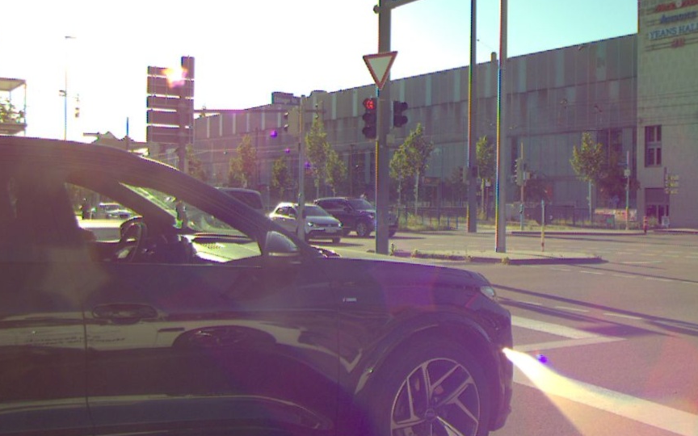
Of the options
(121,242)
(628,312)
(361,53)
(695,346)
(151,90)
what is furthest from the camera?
(151,90)

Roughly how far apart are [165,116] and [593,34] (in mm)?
56291

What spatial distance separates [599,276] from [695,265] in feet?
13.7

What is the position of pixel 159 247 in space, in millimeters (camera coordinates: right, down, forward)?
(-1128, 164, 4716)

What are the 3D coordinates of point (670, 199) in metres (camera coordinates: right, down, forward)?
(28.59, -1.58, 70.95)

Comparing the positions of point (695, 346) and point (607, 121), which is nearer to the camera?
point (695, 346)

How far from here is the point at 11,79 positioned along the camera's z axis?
49.4 meters

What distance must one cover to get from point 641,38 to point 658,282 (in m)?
66.1

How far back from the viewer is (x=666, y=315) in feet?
31.5

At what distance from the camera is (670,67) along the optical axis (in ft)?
232

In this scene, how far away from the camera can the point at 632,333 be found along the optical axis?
8241 millimetres

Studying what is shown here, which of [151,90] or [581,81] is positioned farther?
[581,81]

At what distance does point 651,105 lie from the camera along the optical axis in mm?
72387

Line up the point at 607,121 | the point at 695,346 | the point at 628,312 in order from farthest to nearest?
1. the point at 607,121
2. the point at 628,312
3. the point at 695,346

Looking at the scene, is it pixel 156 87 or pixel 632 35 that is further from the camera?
pixel 632 35

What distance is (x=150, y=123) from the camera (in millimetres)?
32477

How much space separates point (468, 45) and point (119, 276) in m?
37.6

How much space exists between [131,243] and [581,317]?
20.1ft

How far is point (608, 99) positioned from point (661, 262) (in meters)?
63.4

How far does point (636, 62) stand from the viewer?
73.6m

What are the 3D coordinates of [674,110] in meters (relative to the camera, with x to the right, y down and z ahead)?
(28.90, -9.24, 70.57)

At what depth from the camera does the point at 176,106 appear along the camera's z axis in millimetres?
32719

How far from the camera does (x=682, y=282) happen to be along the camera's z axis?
43.2 ft
